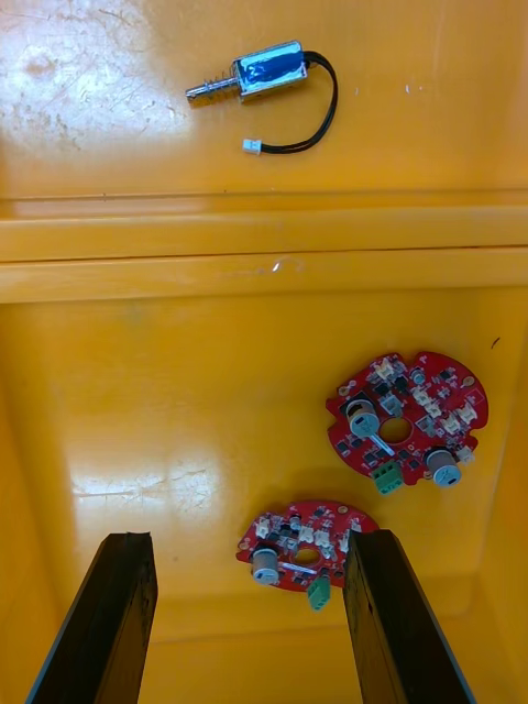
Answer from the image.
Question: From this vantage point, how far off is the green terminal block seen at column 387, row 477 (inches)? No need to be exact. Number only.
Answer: 10

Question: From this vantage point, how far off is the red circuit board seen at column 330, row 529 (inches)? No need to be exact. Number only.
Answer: 11

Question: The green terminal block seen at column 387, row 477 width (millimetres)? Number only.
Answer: 18

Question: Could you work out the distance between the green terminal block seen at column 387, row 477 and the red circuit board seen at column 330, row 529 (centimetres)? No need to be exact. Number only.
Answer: 5

